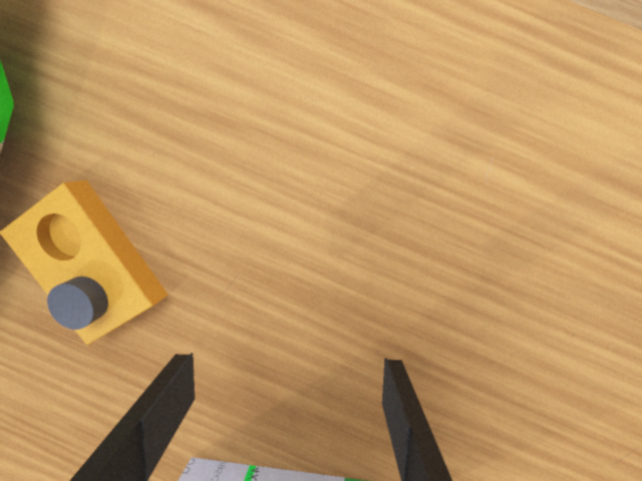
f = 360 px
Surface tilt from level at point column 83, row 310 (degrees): 0
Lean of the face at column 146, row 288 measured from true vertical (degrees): 1
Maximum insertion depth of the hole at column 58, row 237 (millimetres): 7
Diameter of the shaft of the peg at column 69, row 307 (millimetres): 22
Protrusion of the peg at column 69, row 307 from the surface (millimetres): 10
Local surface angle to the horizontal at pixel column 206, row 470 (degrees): 90
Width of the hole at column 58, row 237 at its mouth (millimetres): 22
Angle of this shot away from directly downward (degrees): 16
